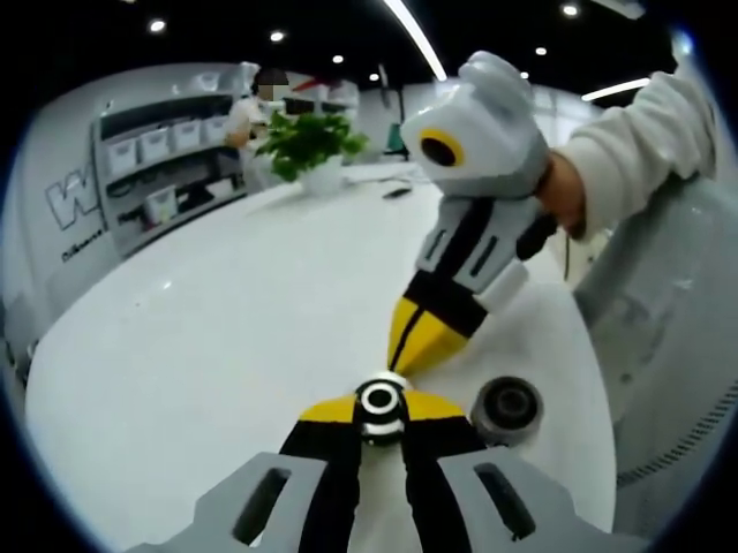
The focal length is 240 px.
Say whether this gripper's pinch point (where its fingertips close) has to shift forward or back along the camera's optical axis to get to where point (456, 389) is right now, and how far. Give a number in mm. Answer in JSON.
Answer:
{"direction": "forward", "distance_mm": 27}

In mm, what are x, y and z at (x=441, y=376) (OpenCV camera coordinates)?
(44, 64, 154)

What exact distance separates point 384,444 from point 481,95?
7.66 inches

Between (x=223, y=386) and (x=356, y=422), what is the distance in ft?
0.427

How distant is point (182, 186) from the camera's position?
1783mm

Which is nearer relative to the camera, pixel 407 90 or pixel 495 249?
pixel 495 249

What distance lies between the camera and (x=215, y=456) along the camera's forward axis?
100 millimetres

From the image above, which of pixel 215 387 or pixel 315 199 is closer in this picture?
pixel 215 387

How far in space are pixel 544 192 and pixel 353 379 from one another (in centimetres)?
17.5

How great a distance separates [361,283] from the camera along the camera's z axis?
0.862 ft

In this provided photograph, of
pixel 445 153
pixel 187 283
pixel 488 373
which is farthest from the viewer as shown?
pixel 187 283

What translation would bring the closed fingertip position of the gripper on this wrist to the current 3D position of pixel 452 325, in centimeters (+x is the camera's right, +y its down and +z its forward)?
(3.7, -3.6, 1.0)

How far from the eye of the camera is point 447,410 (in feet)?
0.275

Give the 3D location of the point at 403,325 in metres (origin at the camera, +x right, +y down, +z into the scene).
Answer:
(0.017, 0.027, 0.152)

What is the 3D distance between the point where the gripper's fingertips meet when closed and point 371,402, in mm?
14

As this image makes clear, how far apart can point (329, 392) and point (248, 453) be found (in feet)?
0.230

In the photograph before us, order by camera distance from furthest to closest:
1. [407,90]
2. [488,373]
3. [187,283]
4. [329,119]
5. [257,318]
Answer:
[407,90]
[329,119]
[187,283]
[257,318]
[488,373]

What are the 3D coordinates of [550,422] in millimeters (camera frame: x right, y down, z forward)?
(109, 87, 105)

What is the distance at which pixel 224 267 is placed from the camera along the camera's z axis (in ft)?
1.116

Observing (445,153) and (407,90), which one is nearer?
(445,153)

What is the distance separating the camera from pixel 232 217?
680 millimetres

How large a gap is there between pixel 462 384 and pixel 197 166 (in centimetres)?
289.1

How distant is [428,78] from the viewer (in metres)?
3.546

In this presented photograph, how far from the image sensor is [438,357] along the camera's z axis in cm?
13.4

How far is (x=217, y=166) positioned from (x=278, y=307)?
2786 mm

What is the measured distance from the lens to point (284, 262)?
0.330 m

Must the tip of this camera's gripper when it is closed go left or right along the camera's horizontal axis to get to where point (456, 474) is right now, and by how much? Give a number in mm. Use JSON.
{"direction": "right", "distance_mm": 18}
